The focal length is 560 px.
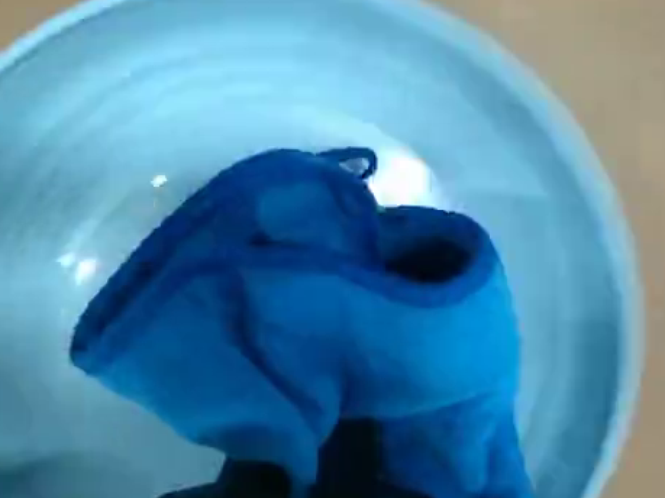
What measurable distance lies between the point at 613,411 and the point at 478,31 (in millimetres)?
113

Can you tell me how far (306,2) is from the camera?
0.137 meters

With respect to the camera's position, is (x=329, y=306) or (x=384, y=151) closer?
(x=329, y=306)

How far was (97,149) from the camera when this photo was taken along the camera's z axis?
0.152 meters

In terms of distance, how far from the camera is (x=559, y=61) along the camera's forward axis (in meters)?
0.162

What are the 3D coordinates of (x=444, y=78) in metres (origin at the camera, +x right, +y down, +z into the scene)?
(0.028, -0.043, 0.144)

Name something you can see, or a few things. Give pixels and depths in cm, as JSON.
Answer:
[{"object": "blue cloth", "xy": [312, 335], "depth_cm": 13.1}]

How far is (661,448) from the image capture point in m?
0.180

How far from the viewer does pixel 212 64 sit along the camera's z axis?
0.486ft

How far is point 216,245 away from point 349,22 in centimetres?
6.4

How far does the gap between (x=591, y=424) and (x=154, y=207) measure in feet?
0.450

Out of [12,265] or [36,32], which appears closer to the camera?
[36,32]

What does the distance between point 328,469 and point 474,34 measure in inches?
4.84

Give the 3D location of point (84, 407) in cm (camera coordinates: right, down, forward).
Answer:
(-7.4, 4.7, 16.6)

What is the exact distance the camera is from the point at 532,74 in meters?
0.162

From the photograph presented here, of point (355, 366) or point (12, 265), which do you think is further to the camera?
point (12, 265)

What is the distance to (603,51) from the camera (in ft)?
0.530

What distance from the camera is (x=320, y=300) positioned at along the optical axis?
5.11 inches
